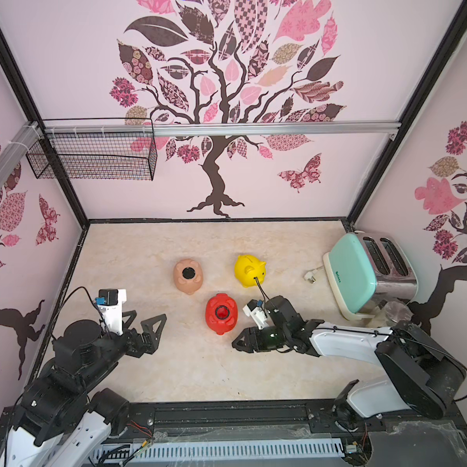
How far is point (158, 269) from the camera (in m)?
1.079
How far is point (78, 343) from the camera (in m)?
0.452
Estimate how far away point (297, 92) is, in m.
0.883
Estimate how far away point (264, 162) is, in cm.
107.9
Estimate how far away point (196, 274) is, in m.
0.946
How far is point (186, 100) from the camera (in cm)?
89.0
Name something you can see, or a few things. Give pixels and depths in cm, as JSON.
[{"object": "black wire basket", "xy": [64, 157], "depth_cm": 122.7}, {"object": "mint green toaster", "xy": [366, 272], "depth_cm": 85.1}]
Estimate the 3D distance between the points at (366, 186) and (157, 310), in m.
0.948
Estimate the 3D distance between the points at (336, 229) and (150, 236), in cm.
80.0
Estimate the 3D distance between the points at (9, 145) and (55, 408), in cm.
72.9
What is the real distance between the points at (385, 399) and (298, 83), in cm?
85.5
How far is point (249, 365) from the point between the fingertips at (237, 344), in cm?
7.2
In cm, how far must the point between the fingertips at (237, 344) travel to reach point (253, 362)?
7.5
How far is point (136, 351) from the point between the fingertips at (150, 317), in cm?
10.8
